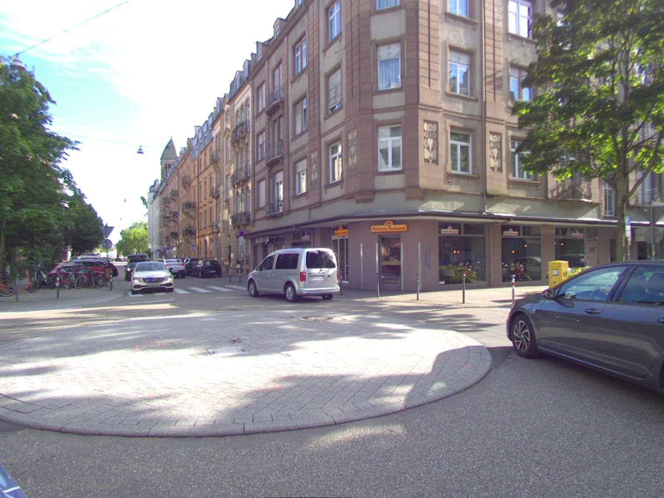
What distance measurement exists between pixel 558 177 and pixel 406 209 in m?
7.86

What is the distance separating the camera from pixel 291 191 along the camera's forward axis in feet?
83.3

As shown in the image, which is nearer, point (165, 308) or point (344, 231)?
point (165, 308)

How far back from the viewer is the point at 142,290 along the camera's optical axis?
60.6 ft

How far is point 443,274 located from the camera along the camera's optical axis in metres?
18.8

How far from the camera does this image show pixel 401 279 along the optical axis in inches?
714

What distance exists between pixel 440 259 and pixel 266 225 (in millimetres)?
14843

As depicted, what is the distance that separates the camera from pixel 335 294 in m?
14.2

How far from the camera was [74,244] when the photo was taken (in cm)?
7524

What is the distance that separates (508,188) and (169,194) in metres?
68.3

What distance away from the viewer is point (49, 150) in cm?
1670

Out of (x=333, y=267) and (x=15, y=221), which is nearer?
(x=333, y=267)

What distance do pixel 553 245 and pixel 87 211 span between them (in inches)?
3160

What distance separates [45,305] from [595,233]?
85.9ft

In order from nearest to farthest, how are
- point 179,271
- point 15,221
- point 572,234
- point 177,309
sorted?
point 177,309 < point 15,221 < point 572,234 < point 179,271

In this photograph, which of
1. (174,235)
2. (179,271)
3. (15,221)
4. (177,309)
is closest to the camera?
(177,309)

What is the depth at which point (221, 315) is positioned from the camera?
9.71 m

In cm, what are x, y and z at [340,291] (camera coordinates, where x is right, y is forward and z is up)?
(28, 1346, -134)

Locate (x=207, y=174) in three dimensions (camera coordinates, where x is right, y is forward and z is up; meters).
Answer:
(-14.29, 46.67, 8.34)

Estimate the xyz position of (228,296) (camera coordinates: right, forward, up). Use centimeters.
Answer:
(-407, 1602, -181)

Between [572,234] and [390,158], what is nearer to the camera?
[390,158]

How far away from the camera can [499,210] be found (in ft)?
65.7

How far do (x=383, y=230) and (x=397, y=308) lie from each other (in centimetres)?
647
